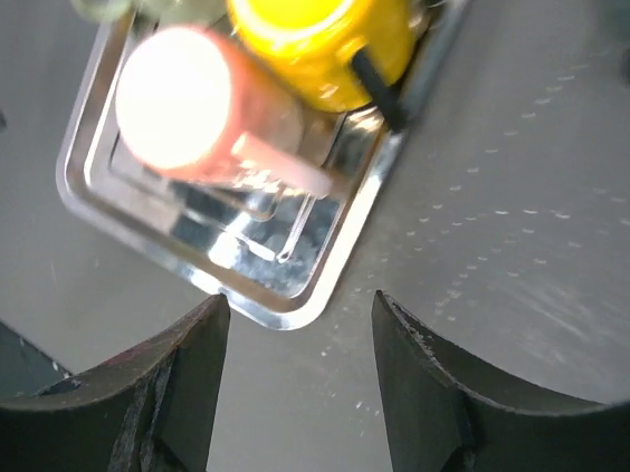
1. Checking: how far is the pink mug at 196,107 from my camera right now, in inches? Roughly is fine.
9 in, roughly.
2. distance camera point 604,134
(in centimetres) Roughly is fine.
25 cm, roughly.
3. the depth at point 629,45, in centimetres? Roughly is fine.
Somewhere near 24 cm.
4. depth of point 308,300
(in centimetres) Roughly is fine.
The depth is 29 cm.
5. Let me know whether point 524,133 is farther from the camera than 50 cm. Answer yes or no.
No.
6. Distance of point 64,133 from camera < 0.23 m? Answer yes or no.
No.
